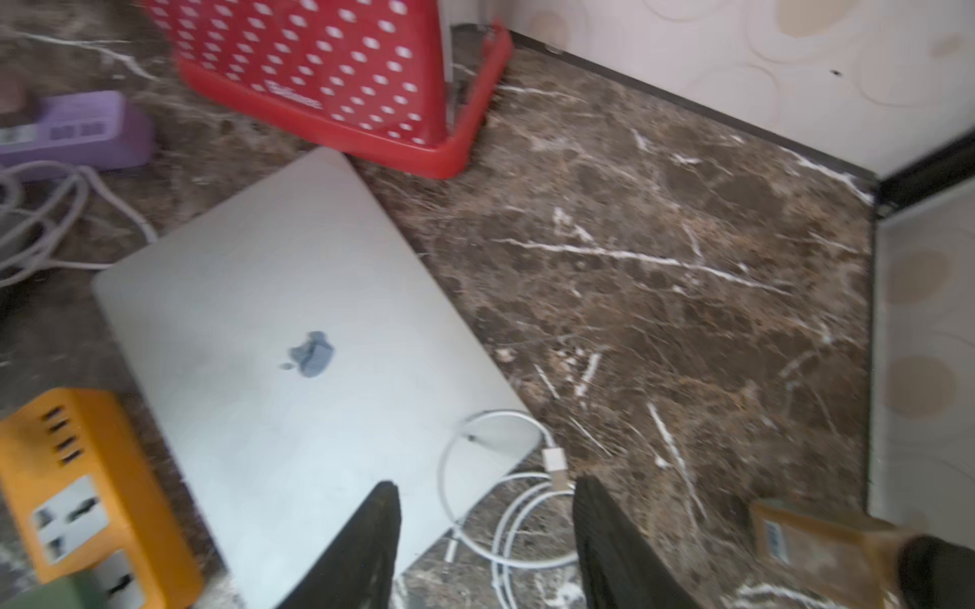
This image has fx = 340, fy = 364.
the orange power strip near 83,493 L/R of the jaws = left
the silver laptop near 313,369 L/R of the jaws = left
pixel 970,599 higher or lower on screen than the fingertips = lower
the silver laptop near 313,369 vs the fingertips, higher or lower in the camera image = higher
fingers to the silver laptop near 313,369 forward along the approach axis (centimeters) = 14.4
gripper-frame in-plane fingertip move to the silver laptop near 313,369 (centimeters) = 13.1 left / 6.8 down
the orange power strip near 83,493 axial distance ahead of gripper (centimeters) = 7.5
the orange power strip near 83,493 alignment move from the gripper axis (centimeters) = 25.1 left / 10.6 down
